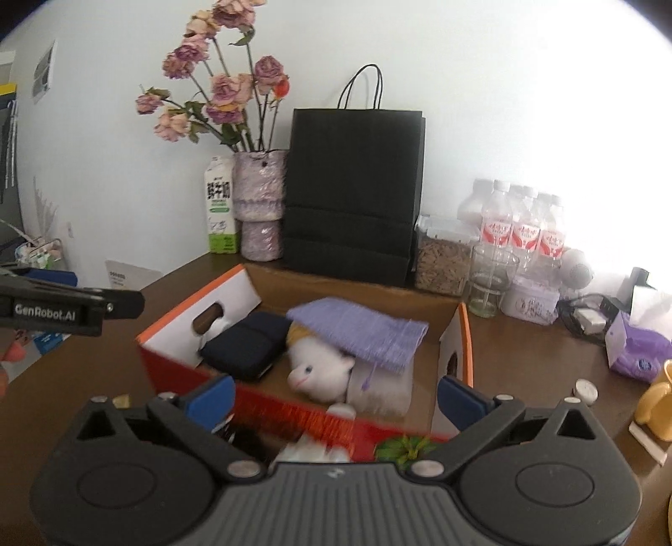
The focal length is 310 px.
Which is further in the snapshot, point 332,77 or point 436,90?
point 332,77

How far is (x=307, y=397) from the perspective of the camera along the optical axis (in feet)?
1.067

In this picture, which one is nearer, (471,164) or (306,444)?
(306,444)

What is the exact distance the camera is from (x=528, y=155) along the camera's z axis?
1.578ft

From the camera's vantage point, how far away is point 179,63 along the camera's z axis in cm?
42.7

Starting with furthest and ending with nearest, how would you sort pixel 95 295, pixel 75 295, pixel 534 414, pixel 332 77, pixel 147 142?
pixel 147 142 → pixel 332 77 → pixel 95 295 → pixel 75 295 → pixel 534 414

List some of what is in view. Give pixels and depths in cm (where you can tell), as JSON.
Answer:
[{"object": "purple knitted pouch", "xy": [361, 332], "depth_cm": 34.7}, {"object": "white cap", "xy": [586, 391], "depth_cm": 31.2}, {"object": "dark navy case", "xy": [246, 342], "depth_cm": 34.7}, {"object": "purple tissue pack", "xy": [634, 349]}, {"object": "orange-edged cardboard box", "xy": [462, 332], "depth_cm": 33.5}]

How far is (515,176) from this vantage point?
1.680 feet

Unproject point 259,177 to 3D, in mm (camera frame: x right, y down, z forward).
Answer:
(-155, -250, 579)

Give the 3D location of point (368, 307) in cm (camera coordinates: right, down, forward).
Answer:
(4.4, 0.7, 43.3)

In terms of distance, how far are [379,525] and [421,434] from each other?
0.186 meters

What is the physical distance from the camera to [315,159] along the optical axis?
21.34 inches

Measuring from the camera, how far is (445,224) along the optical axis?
0.552 metres

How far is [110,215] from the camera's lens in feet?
3.178

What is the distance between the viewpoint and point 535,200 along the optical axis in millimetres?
500

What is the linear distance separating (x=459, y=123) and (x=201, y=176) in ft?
2.179

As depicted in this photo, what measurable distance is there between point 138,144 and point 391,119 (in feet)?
2.749

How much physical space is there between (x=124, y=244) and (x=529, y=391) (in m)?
1.318
